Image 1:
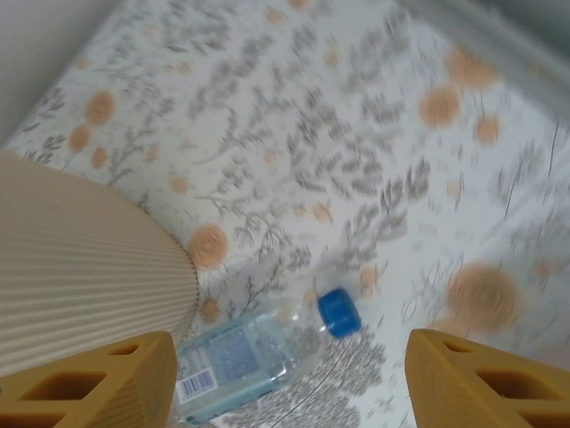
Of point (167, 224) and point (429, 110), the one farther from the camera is point (167, 224).
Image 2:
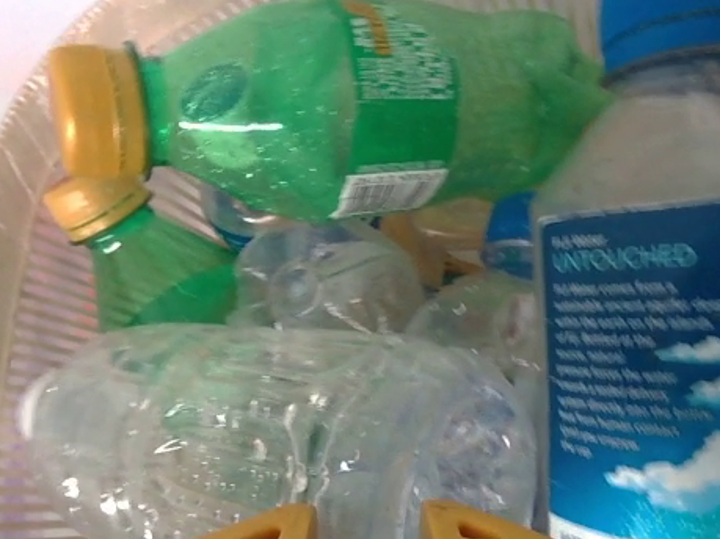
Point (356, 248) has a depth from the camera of 190 millimetres.
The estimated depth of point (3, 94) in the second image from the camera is 600 millimetres.
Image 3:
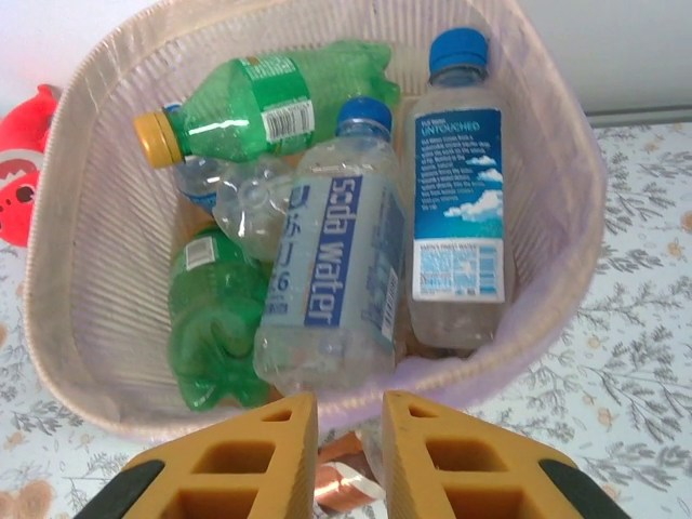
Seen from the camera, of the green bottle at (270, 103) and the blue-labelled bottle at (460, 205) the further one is the green bottle.
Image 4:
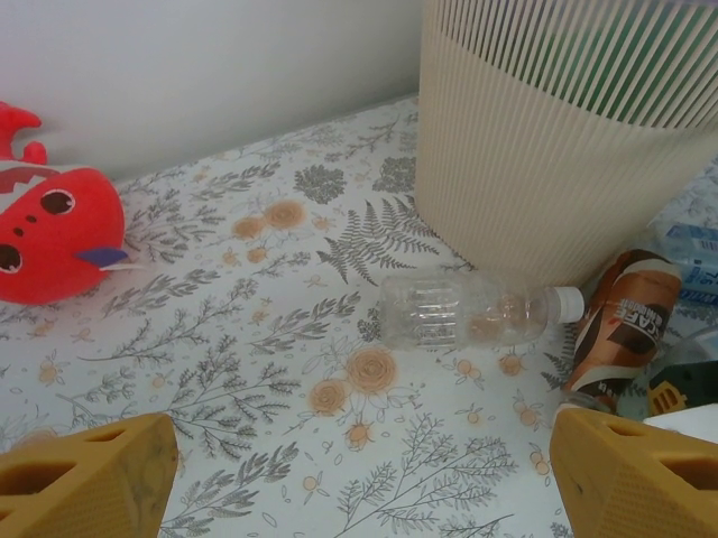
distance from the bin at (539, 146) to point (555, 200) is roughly 43 millimetres
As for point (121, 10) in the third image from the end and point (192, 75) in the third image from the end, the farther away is point (121, 10) in the third image from the end.
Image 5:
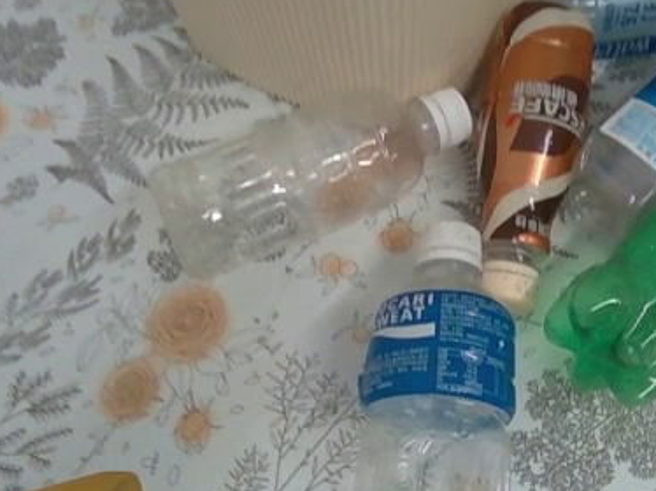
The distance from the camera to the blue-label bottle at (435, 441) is 294 millimetres.
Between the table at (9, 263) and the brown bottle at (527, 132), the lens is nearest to the brown bottle.
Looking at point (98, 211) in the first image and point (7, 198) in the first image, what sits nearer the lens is point (7, 198) in the first image.
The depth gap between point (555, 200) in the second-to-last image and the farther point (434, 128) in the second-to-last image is 57 millimetres.
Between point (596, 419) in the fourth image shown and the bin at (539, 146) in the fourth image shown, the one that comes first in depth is point (596, 419) in the fourth image shown.
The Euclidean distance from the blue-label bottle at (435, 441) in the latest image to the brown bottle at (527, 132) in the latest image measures 154 millimetres.
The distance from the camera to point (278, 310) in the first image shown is 299 millimetres.
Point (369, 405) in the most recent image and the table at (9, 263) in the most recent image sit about 218 millimetres from each other.
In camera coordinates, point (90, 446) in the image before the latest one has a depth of 76 millimetres.
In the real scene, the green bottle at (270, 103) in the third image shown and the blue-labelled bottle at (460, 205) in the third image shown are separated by 120 millimetres, point to point.
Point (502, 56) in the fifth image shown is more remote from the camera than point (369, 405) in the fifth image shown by 68 millimetres.
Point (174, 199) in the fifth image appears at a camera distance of 327 millimetres.
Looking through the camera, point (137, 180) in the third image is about 269 millimetres away.
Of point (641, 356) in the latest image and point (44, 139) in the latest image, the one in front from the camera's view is point (641, 356) in the latest image.
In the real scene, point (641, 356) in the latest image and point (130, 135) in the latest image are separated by 306 millimetres, point to point.
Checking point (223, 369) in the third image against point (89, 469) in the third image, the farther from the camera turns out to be point (89, 469) in the third image.
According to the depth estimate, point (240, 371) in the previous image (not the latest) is 365 millimetres from the camera.
